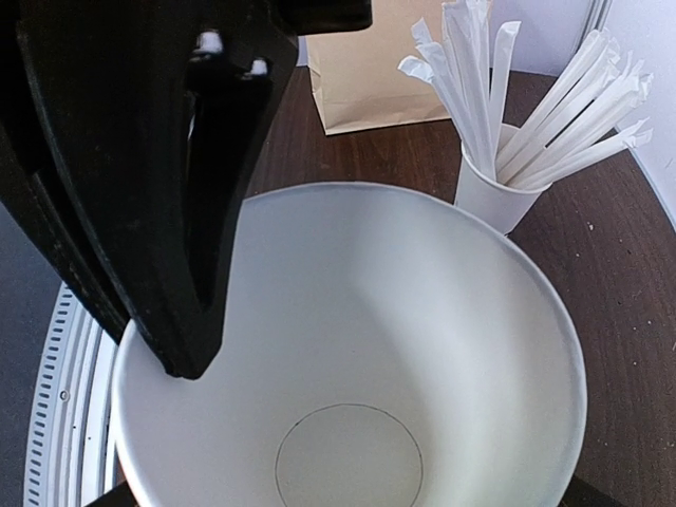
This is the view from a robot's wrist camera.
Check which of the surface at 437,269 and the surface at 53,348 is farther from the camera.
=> the surface at 53,348
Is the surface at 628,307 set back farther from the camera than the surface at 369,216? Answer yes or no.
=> Yes
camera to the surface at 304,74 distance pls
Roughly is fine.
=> Around 546 mm.
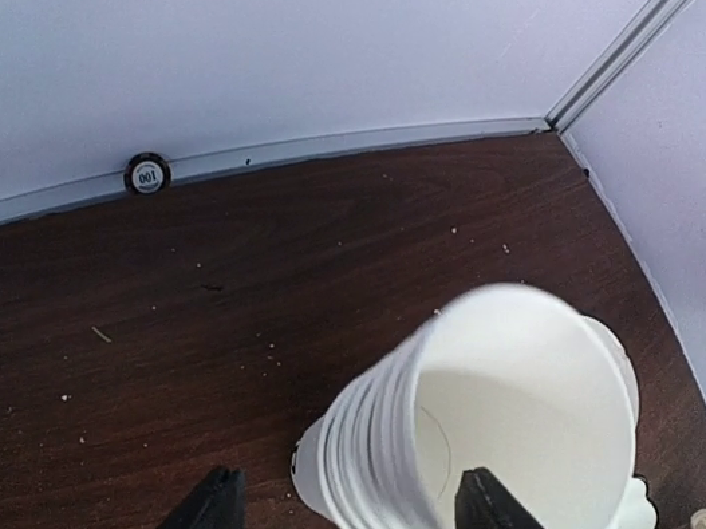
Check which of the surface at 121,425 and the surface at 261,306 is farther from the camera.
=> the surface at 261,306
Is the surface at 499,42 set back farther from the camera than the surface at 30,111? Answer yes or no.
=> Yes
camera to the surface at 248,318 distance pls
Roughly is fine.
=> Around 303 mm.
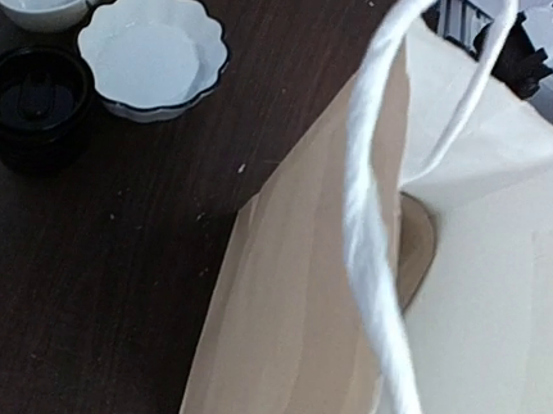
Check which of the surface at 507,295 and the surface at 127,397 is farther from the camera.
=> the surface at 127,397
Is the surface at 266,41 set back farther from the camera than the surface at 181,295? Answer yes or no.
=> Yes
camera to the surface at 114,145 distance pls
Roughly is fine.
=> Around 365 mm.
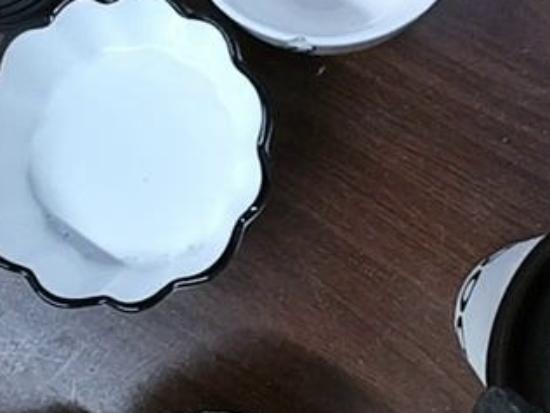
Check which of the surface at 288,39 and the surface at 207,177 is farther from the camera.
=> the surface at 207,177
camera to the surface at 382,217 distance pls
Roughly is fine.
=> Around 272 mm.
